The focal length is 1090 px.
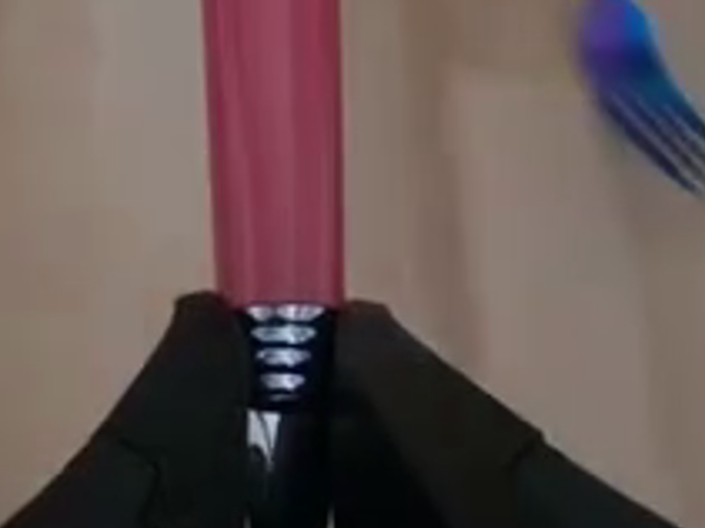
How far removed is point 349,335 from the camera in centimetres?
9.9

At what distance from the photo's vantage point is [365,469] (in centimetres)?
8.3

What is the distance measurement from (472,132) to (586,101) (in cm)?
3.6

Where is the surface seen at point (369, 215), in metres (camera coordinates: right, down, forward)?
(0.003, -0.012, 0.273)

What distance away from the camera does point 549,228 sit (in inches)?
11.32

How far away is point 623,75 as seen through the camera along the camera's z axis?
12.09 inches

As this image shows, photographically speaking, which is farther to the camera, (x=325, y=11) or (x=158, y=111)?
(x=158, y=111)

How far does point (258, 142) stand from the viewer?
105 millimetres

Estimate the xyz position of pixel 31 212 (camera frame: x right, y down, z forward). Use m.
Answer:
(-0.075, -0.012, 0.244)

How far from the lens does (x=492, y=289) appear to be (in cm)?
27.8

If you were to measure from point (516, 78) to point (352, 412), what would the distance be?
0.736 ft

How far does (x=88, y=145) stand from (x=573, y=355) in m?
0.130

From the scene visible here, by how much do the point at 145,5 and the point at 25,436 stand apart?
11.1 cm

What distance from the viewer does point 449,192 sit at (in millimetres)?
281

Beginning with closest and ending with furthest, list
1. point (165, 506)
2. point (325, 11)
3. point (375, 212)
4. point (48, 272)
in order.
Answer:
1. point (165, 506)
2. point (325, 11)
3. point (48, 272)
4. point (375, 212)

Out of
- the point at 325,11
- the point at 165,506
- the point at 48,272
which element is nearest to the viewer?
the point at 165,506

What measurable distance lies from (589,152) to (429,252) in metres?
0.056

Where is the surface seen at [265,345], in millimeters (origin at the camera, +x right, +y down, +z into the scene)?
(-8, 8, 102)

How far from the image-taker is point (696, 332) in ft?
0.963

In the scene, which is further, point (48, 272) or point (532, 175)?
point (532, 175)

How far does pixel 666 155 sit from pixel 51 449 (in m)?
0.180

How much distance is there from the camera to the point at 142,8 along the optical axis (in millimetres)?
266

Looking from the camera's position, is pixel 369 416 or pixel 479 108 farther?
pixel 479 108
